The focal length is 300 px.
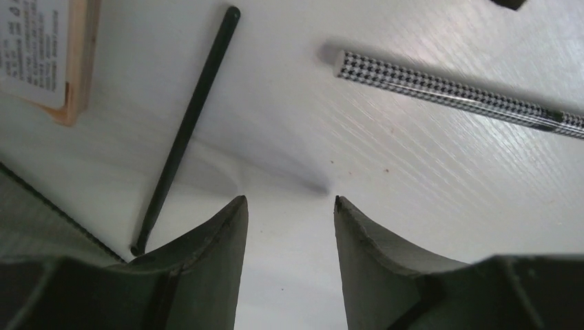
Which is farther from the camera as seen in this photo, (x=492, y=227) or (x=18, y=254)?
(x=492, y=227)

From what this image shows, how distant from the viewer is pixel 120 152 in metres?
0.127

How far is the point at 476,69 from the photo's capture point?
10.8 cm

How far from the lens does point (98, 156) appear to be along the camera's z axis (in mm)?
128

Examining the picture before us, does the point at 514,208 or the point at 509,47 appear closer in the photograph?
the point at 509,47

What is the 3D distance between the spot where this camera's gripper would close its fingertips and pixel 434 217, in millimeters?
91

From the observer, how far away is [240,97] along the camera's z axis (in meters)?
0.111

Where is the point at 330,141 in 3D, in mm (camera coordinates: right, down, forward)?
(16, -11, 129)

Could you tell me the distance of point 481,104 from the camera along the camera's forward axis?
4.36 inches

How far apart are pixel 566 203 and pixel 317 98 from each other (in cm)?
17.1

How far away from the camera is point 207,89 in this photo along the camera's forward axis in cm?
10.6

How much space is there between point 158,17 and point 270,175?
0.260ft

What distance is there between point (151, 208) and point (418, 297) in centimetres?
13.9

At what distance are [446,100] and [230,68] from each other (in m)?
0.080

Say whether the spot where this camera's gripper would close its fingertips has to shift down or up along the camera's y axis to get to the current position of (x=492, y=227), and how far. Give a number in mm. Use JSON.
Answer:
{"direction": "down", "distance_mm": 22}

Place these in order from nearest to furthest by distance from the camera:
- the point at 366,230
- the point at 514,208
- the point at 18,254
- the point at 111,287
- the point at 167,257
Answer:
the point at 111,287 < the point at 167,257 < the point at 366,230 < the point at 18,254 < the point at 514,208

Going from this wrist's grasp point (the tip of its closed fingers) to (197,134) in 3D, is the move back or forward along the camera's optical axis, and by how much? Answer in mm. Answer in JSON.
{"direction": "back", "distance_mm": 27}

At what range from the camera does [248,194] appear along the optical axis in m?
0.152

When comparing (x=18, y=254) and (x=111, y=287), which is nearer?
(x=111, y=287)

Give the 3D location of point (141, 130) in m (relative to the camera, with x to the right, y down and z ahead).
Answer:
(-0.062, -0.015, 0.119)

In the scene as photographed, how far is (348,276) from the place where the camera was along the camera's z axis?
10.7 centimetres

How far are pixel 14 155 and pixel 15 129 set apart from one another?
0.054 feet

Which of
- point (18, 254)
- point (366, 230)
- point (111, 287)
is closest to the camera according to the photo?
point (111, 287)

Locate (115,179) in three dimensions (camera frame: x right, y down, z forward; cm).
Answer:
(-8.4, 0.7, 13.9)

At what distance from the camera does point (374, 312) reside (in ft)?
0.241

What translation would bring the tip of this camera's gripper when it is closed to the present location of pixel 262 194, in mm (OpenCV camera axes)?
(-15, -3, 3)

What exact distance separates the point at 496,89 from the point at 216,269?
0.121 metres
